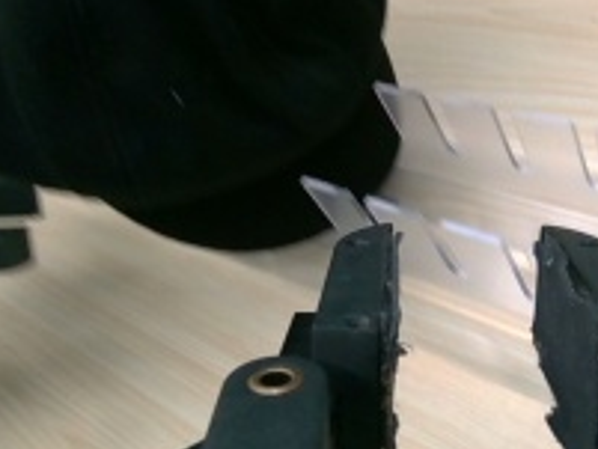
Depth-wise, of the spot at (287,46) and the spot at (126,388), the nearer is the spot at (287,46).
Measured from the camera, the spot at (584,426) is three inches away.
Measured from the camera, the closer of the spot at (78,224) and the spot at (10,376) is the spot at (10,376).
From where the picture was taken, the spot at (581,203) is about twelve inches away.
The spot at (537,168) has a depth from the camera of twelve inches.
